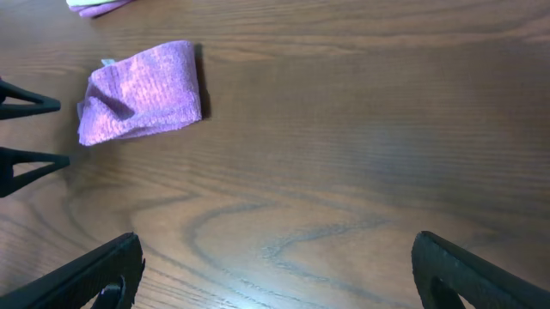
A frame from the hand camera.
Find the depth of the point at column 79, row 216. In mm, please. Approximately 362 mm.
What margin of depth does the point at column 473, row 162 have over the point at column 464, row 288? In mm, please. Approximately 168 mm.
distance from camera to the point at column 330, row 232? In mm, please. Approximately 253 mm.
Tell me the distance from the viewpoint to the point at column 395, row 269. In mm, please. Approximately 226 mm.
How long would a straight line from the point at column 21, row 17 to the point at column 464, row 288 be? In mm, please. Approximately 918 mm.
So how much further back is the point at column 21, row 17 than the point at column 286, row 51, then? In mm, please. Approximately 297 mm.
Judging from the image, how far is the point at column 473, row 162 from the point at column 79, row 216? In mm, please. Approximately 448 mm.
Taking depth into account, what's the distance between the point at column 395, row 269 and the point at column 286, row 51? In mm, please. Approximately 262 mm.
